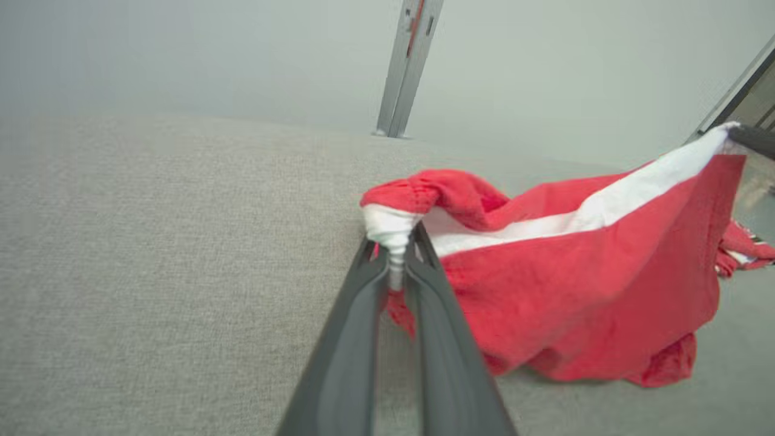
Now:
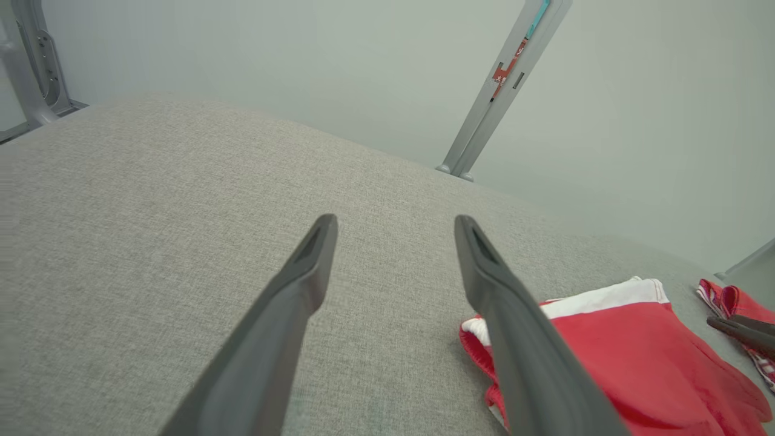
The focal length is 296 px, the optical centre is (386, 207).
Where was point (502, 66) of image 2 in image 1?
[410, 14]
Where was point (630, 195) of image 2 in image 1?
[559, 121]
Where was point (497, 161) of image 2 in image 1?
[429, 114]
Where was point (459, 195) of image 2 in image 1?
[387, 153]
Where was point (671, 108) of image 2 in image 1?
[579, 26]
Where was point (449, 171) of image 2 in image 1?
[385, 134]
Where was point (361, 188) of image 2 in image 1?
[273, 167]
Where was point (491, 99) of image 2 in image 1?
[408, 52]
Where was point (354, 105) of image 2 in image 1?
[266, 85]
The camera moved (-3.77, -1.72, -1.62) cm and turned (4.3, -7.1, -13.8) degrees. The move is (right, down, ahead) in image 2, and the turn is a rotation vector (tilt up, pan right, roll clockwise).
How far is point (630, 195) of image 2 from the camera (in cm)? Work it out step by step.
Match in image 1: (559, 121)
Lens distortion: small
With the camera's turn undone = (559, 121) rotated by (-4.3, 7.1, 13.8) degrees = (624, 189)
Parallax in x = 624 − 630 = -6 px, too small to triangulate
Depth by eye ≈ 77.2 cm
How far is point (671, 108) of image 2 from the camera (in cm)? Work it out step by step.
Match in image 1: (579, 26)
Lens distortion: too large to triangulate
Depth by eye ≈ 63.1 cm
